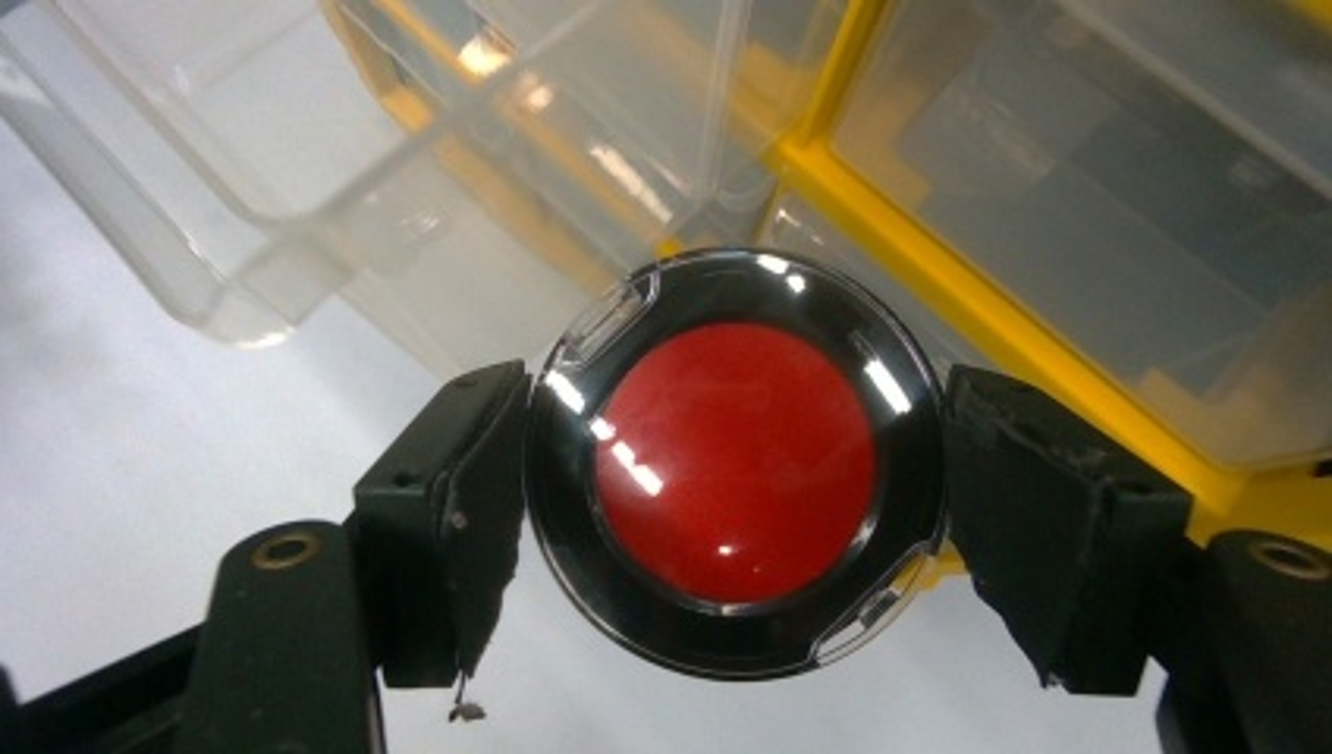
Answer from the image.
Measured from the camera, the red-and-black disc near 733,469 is 3 in away.
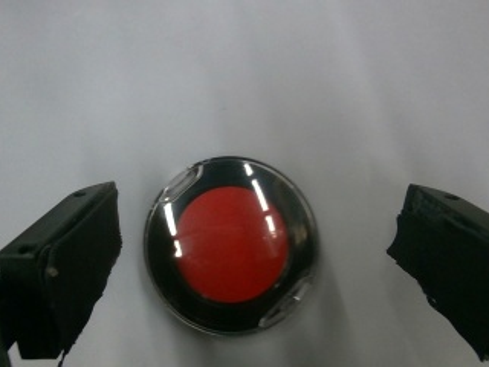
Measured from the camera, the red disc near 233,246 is 5 in away.
